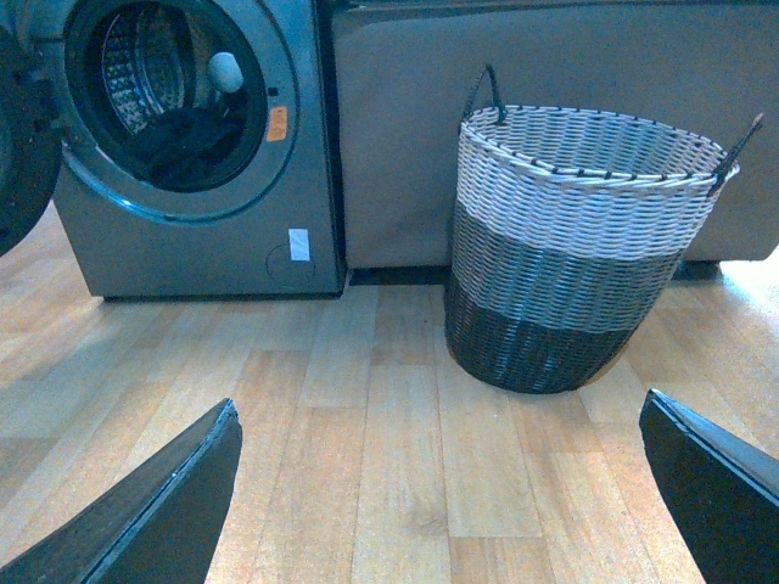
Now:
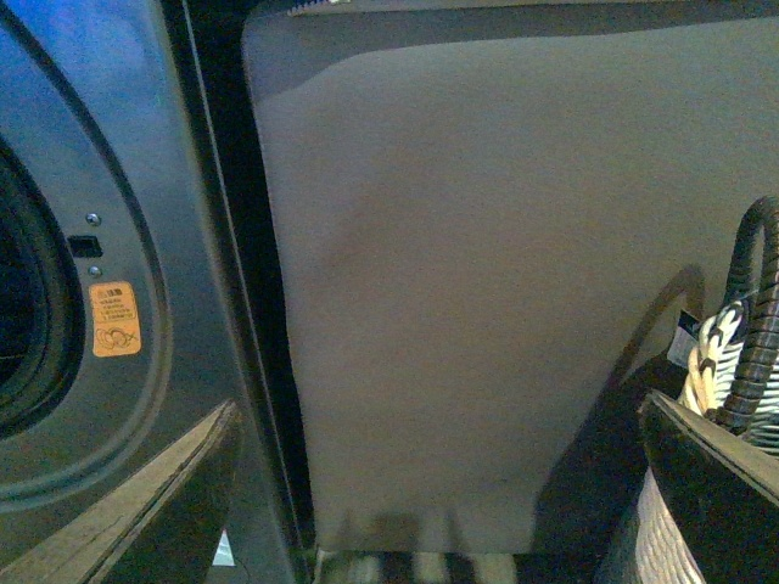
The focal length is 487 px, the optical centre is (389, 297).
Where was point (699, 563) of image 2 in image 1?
on the gripper
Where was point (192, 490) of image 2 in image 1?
on the gripper
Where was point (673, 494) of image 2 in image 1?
on the gripper
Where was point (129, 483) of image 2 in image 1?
on the gripper
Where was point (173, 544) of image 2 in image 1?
on the gripper
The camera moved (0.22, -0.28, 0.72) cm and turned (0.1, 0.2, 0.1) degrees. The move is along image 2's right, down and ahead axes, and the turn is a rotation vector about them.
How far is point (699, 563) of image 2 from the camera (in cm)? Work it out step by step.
Same point in image 1: it moves with the camera, so can't triangulate
Estimated depth ≈ 8.5 cm
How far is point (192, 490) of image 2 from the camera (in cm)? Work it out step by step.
Same point in image 1: it moves with the camera, so can't triangulate
Estimated depth ≈ 8.8 cm
